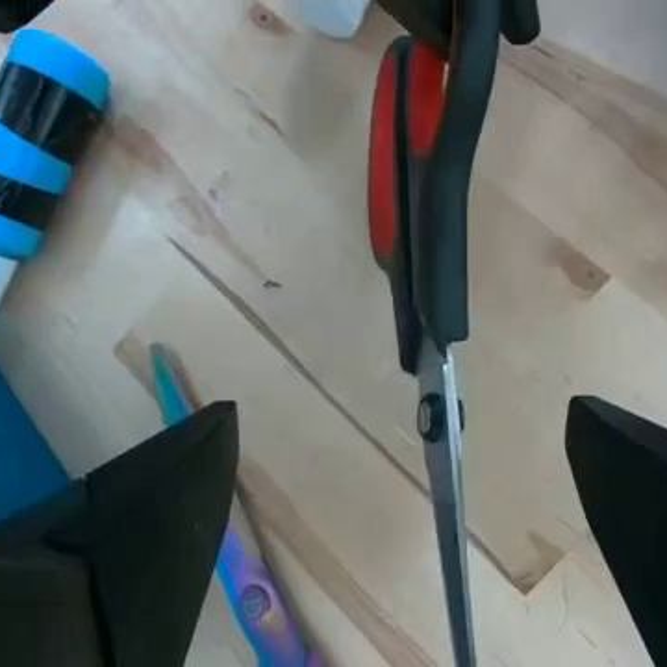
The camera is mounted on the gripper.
gripper has to go left to reach the blue paint bottle @ <6, 167>? Return a boolean.
Answer:
True
In the tool frame, what's the up-or-down component of the offset to the blue paint bottle @ <6, 167> from the tool axis in centimetres? Positive means down.
Answer:
-3.5
how far forward along the tool axis is the blue paint bottle @ <6, 167> relative to the finger tips
Use centimetres.
Answer:
11.5
